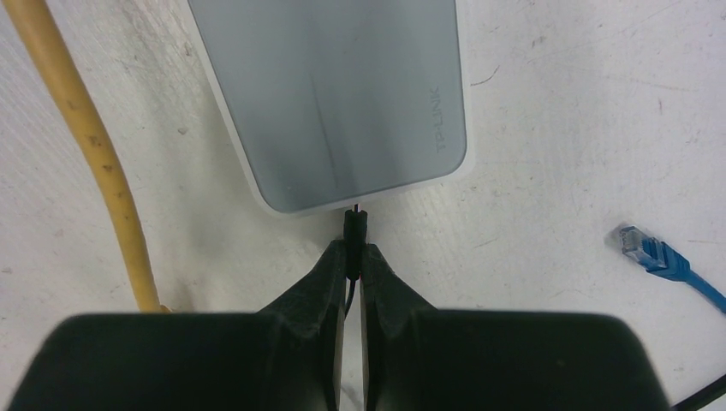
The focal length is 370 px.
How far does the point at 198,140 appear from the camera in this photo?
0.125 m

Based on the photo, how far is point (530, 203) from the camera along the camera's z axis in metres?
0.152

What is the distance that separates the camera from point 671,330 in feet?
0.665

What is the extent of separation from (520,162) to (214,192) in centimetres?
11.5

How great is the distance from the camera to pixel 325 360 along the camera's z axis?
69mm

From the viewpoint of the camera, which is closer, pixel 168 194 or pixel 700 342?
pixel 168 194

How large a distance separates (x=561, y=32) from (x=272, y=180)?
0.106 m

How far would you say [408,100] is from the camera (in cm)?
10.7

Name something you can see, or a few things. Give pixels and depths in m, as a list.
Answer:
- thin black plug (354, 227): 0.137 m
- switch (333, 94): 0.104 m

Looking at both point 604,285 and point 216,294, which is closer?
point 216,294

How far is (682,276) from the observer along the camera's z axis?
0.170 metres

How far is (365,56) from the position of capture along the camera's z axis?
0.330ft

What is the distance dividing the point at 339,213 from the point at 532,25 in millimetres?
93

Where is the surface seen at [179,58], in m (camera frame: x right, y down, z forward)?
(-0.055, -0.045, 0.112)

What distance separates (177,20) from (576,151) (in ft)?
0.481

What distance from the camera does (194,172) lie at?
12.9 cm

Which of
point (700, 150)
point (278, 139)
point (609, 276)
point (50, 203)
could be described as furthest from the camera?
point (609, 276)

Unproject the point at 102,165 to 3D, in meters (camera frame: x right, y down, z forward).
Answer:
(-0.056, -0.008, 0.079)
